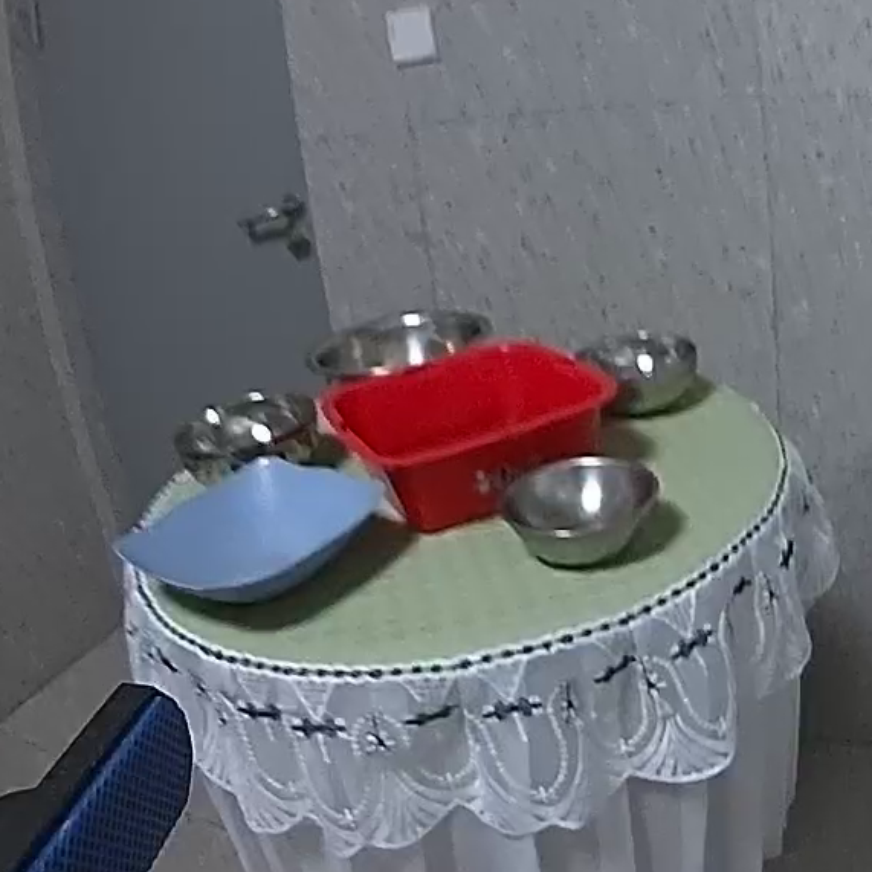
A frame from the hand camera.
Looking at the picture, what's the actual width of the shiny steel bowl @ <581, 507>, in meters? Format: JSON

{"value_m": 0.103}

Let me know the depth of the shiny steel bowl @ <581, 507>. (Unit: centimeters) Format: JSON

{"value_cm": 68.1}

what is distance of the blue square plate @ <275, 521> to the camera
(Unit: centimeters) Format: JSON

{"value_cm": 75.6}

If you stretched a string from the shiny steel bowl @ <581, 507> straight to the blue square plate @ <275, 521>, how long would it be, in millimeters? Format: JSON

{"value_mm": 262}

